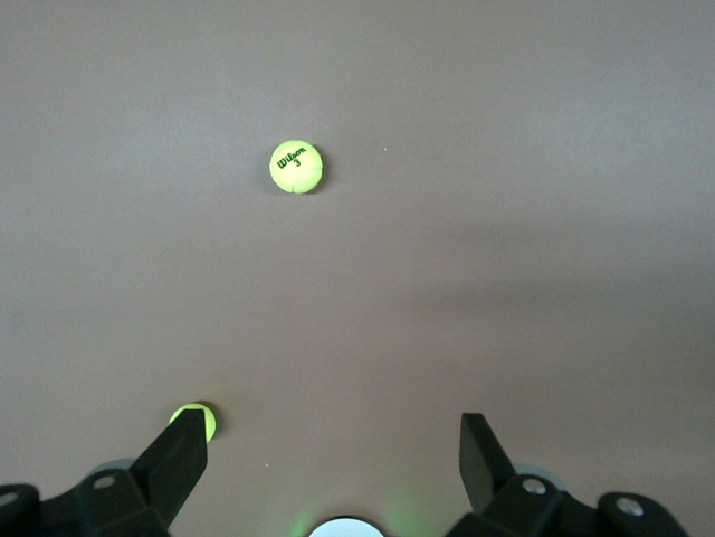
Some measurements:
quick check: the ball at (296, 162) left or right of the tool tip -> left
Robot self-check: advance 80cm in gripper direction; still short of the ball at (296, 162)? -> no
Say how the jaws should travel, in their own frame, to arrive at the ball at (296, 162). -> left 7.2cm, up 16.7cm, forward 39.9cm
